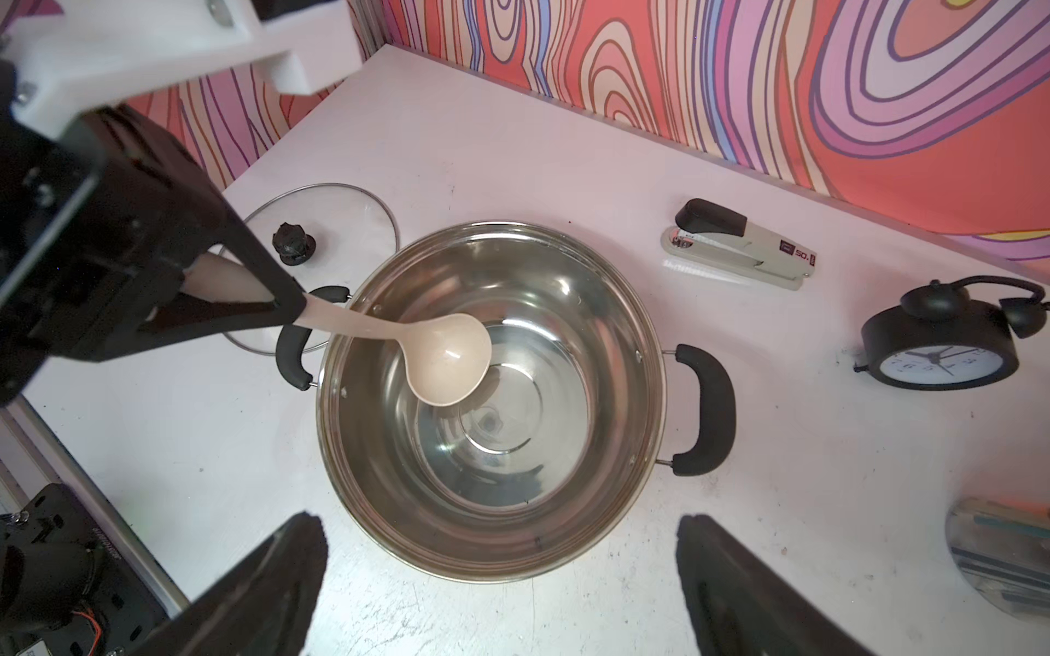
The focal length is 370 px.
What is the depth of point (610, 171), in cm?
50.8
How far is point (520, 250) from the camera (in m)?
0.351
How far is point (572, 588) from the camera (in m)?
0.315
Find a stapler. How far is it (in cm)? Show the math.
Location: (712, 235)
Edge pixels: (732, 272), (748, 220)
Size in pixels = sqrt((748 - 732)**2 + (272 - 220)**2) = 54 px
Actual size ~ 5.9 cm
Distance = focal length * actual size / size in pixels = 370 * 5.9 / 54 = 40.4 cm
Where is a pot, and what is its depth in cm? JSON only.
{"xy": [490, 486], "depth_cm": 35.4}
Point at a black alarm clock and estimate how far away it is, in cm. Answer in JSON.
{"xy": [938, 343], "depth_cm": 30.1}
